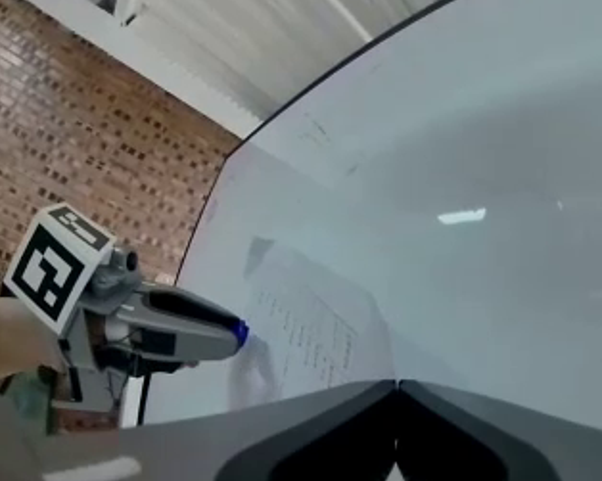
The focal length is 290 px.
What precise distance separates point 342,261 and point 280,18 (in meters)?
1.862

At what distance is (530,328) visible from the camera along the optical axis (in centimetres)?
10.2

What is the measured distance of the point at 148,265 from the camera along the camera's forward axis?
6.491 feet

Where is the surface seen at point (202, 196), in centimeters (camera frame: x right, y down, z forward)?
(-72.0, -31.3, 216.1)

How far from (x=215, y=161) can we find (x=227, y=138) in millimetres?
205

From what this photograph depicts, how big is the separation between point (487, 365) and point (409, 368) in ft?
0.161

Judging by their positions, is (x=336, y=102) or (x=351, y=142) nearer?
(x=351, y=142)

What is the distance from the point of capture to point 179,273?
2.870 feet

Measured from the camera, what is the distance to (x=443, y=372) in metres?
0.134

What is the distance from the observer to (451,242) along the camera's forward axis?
157 mm

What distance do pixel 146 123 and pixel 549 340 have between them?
7.736ft

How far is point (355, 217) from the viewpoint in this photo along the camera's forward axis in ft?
0.819

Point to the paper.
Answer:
(311, 320)

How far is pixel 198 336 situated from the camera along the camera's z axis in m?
0.234

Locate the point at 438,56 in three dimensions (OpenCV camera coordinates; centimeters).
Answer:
(12.2, -18.4, 23.3)

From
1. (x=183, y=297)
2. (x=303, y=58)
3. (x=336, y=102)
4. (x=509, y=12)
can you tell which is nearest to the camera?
(x=509, y=12)

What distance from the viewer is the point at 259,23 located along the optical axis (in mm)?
1608

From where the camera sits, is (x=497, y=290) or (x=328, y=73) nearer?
(x=497, y=290)
